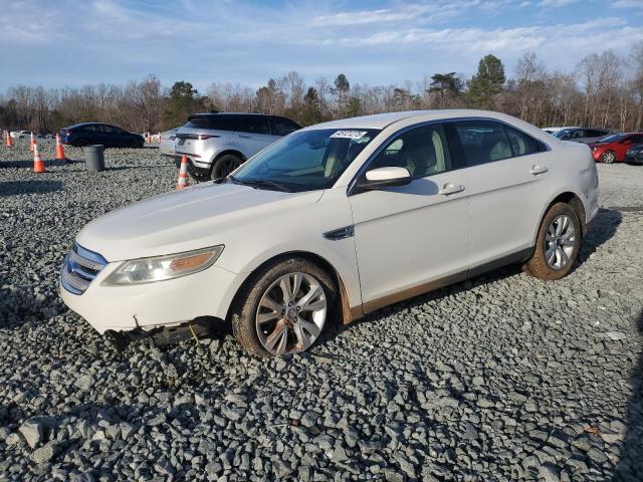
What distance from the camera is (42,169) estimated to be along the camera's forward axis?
47.9 feet

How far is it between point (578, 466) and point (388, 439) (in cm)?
90

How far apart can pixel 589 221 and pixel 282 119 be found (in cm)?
878

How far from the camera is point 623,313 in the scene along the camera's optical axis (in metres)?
4.25

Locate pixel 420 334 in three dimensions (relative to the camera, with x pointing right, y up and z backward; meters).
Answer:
(0.75, -0.71, -3.89)

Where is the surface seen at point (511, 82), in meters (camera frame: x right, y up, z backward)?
(24.99, 20.77, -67.38)

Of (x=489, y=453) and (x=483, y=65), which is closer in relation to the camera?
(x=489, y=453)

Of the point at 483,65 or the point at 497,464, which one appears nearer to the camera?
the point at 497,464

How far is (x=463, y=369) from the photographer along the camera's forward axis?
11.1 feet

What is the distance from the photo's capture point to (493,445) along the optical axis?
2.61 meters

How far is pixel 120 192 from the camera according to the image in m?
11.0

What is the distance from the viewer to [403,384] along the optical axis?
3.19m

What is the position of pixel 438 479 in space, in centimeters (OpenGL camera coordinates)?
(54, -111, -238)

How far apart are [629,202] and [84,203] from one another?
392 inches

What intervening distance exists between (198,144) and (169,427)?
9092 mm

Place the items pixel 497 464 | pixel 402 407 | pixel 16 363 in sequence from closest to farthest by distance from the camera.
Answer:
pixel 497 464 < pixel 402 407 < pixel 16 363

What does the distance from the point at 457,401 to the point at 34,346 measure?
3017mm

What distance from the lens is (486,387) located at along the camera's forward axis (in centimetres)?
316

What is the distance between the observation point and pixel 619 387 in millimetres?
3131

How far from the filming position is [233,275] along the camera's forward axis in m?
3.22

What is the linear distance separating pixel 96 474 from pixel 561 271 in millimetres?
4338

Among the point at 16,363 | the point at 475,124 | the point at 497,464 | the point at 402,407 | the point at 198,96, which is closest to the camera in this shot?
the point at 497,464

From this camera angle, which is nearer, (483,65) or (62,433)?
(62,433)
